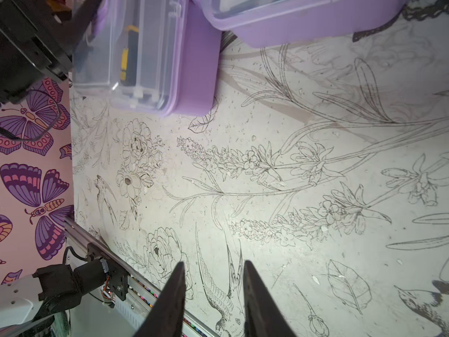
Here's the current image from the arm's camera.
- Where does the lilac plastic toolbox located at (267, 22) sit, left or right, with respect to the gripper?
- That's right.
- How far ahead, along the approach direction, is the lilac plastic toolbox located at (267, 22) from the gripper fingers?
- Approximately 5.3 inches.
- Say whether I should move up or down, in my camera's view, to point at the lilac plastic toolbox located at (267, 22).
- Move up in the image.
